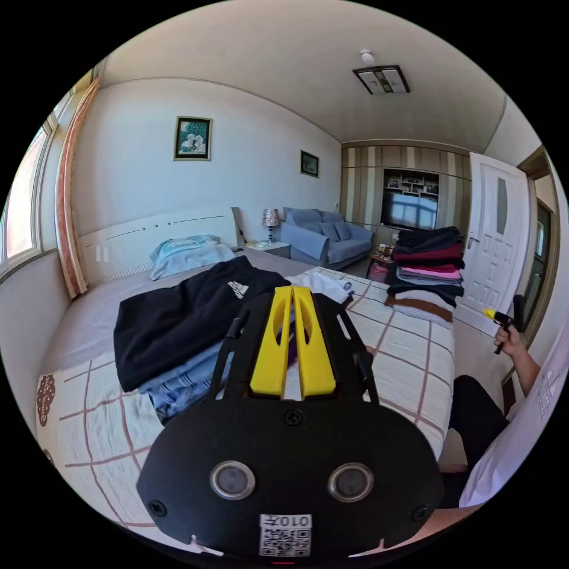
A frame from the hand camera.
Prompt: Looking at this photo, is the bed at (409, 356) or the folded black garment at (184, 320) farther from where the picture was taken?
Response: the bed

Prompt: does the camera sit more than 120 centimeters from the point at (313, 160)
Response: yep

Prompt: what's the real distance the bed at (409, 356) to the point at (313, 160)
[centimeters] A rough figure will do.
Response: 404 centimeters

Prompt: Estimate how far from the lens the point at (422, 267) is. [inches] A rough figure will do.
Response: 26 inches

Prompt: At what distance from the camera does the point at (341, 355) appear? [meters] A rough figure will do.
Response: 0.07 meters

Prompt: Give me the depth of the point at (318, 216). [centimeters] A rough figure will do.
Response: 332 centimeters

